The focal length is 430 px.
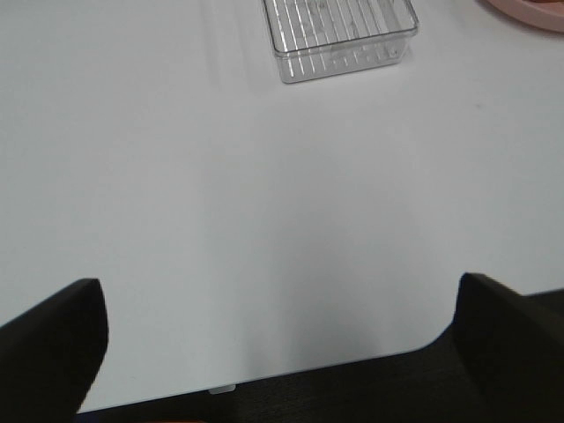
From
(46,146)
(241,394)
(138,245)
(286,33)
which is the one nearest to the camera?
(241,394)

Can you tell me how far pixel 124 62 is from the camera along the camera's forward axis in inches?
17.52

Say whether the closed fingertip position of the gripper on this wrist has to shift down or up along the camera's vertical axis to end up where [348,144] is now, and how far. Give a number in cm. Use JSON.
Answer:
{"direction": "up", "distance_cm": 7.5}

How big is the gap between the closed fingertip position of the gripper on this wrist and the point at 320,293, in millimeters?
227

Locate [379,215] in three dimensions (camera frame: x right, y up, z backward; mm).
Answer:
(83, -20, -365)

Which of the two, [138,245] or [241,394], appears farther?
[138,245]

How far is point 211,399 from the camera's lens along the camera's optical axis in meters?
0.326

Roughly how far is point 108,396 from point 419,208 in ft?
0.918

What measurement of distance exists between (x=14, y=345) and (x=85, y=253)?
0.303 meters

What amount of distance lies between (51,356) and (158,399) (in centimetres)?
26.0

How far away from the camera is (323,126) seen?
1.325ft

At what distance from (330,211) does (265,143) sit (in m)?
0.089

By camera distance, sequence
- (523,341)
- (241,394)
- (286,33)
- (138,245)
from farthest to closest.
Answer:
(286,33), (138,245), (241,394), (523,341)

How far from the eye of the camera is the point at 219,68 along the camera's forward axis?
0.437 metres

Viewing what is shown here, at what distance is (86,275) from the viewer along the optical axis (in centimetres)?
35.6

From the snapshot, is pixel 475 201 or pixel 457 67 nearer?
pixel 475 201

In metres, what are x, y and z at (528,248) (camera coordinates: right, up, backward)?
(0.196, -0.044, -0.348)

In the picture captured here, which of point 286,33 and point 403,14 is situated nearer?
point 403,14

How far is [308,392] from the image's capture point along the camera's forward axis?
329 millimetres

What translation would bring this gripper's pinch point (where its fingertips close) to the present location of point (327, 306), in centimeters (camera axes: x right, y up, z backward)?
(3.6, -5.6, -21.6)

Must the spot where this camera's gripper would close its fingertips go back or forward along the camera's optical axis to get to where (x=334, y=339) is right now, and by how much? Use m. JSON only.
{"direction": "forward", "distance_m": 0.205}

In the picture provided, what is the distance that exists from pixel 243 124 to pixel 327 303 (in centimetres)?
18.0

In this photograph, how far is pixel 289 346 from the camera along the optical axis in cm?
32.6

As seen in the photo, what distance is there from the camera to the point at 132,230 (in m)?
0.370

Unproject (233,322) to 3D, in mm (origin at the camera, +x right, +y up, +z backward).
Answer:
(-36, -100, -335)

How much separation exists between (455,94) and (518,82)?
0.201ft

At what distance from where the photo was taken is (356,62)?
41.6 centimetres
